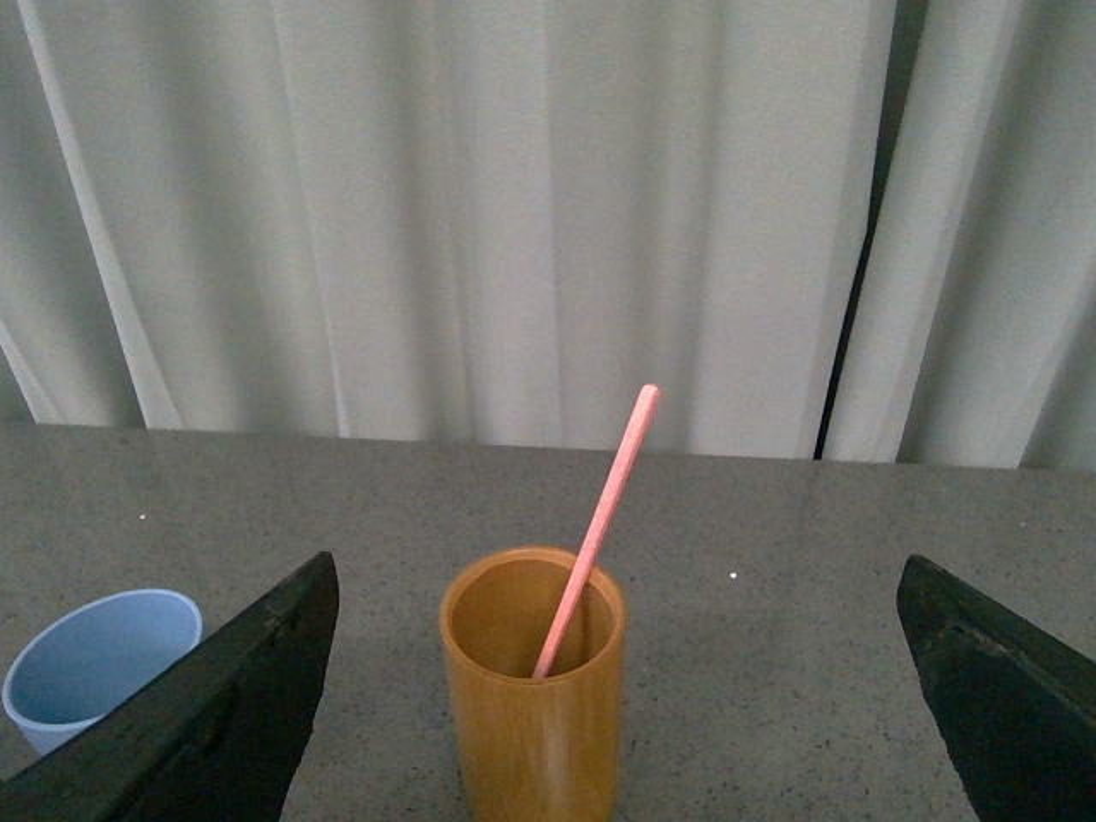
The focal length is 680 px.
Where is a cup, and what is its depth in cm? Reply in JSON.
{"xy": [538, 740], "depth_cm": 27.7}
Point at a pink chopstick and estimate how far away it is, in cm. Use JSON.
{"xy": [648, 398], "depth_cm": 27.7}
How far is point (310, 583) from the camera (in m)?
0.089
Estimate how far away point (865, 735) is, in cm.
38.2
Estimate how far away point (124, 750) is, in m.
0.062
